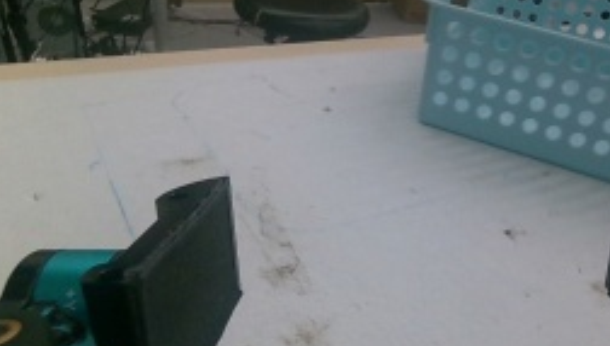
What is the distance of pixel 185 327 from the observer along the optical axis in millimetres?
80

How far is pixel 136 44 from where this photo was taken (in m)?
1.978

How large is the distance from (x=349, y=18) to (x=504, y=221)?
1.004m

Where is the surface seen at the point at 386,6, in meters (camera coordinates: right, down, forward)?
(0.430, -0.872, 2.763)

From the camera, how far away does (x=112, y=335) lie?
70 mm

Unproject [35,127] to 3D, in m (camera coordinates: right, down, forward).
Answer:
(-0.150, -0.025, 0.319)

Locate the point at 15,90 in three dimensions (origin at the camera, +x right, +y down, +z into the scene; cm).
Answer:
(-17.6, -5.0, 35.4)

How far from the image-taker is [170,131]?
32.5 centimetres

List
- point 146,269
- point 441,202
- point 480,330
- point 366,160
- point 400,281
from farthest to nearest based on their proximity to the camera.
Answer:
point 366,160 → point 441,202 → point 400,281 → point 480,330 → point 146,269

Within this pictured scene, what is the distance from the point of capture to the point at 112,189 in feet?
0.902

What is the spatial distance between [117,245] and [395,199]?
0.138 meters

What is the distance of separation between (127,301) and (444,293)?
180 millimetres

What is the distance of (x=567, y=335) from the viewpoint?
20.6cm

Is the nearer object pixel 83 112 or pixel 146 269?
pixel 146 269

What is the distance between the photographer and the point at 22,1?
4.728ft

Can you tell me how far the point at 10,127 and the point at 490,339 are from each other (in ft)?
0.915

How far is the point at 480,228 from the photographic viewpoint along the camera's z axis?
0.264 metres

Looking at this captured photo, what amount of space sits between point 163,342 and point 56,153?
0.252 m

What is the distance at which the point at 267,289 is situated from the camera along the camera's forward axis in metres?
0.223

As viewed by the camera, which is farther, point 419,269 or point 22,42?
point 22,42

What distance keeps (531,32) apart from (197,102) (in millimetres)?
214

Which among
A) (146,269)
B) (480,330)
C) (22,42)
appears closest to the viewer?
(146,269)

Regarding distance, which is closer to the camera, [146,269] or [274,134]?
[146,269]
